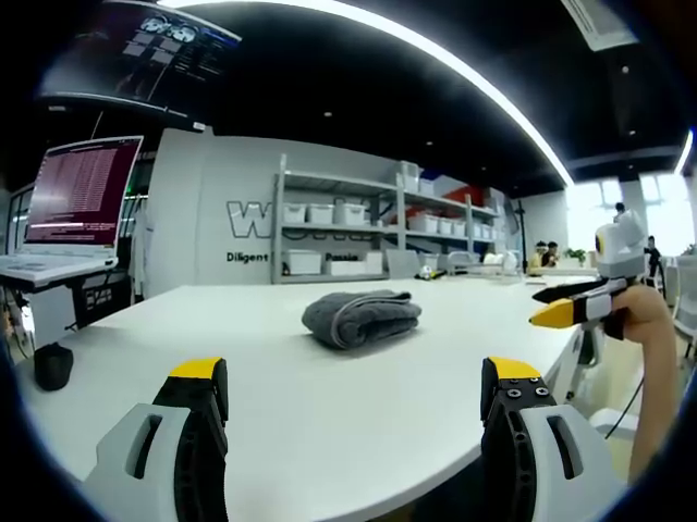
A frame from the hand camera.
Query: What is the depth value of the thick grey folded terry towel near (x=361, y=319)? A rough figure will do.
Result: 0.3 m
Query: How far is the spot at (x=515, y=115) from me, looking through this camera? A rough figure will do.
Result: 1.8 m
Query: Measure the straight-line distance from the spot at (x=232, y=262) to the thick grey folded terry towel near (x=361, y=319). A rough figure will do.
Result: 2.7 m
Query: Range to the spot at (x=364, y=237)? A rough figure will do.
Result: 3.4 m
